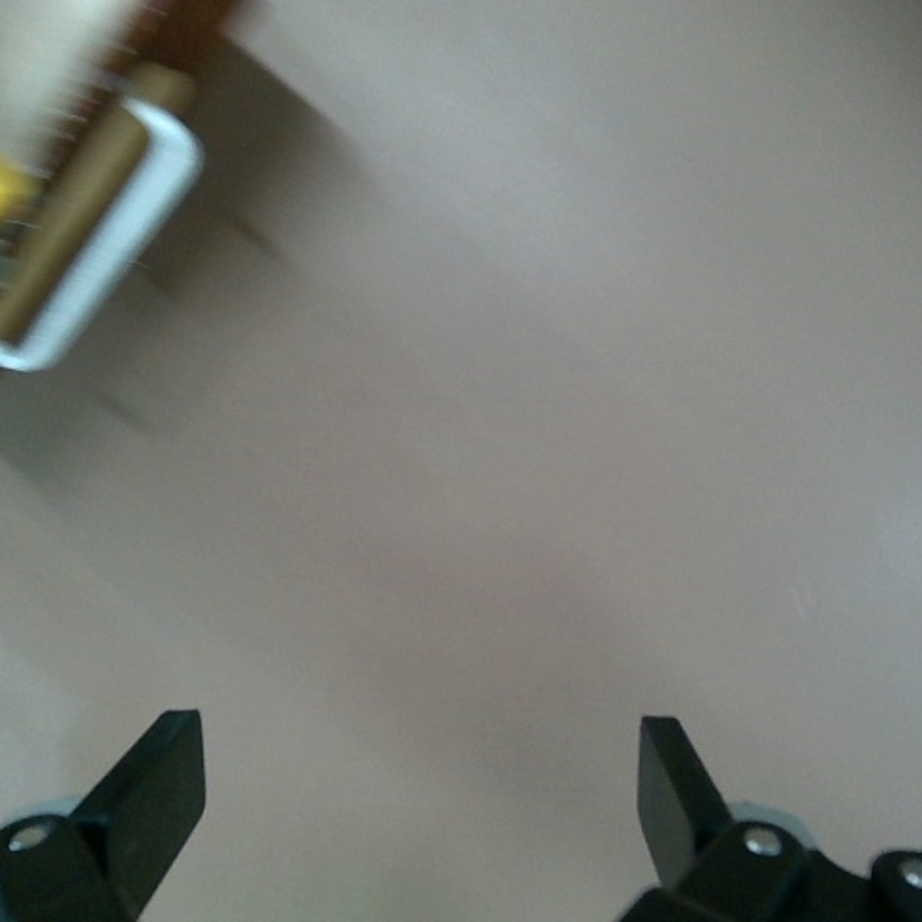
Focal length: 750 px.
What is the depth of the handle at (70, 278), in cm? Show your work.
Actual span ~ 16.0 cm
Endpoints: (13, 369), (174, 116)
Span in pixels = sqrt((174 - 13)**2 + (369 - 116)**2) = 300 px
Distance = focal length * actual span / span in pixels = 750 * 16.0 / 300 = 40.0 cm
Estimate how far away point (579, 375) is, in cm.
53.3
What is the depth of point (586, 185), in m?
0.515
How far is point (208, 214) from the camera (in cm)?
54.4
